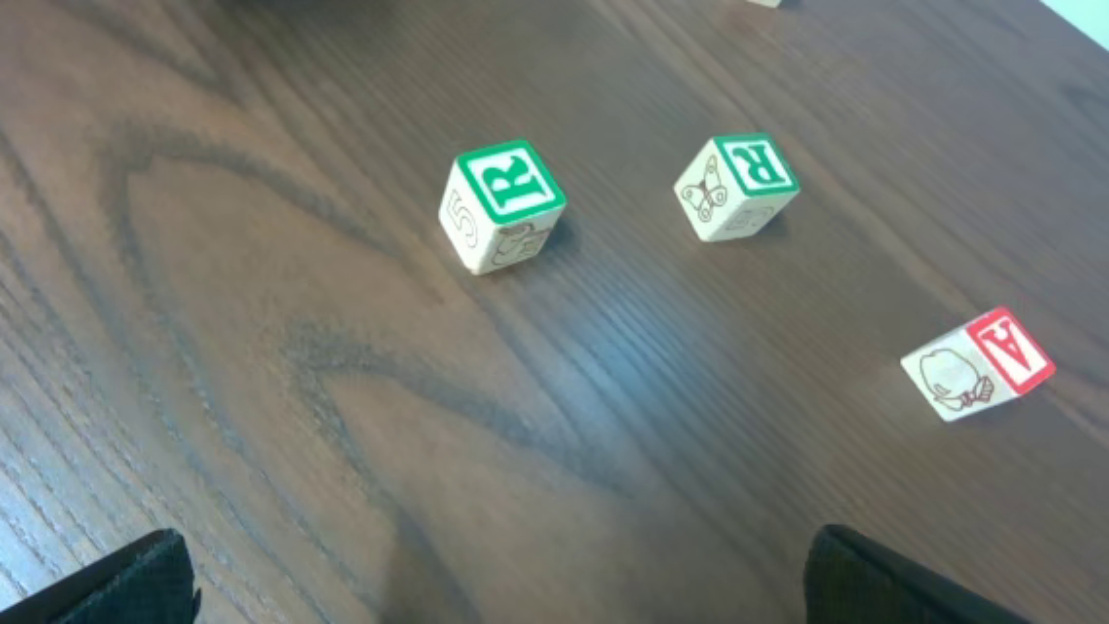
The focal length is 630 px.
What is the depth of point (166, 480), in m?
0.170
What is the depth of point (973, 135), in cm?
34.8
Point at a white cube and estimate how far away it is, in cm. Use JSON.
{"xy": [983, 363], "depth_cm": 23.0}
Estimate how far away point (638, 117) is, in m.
0.282
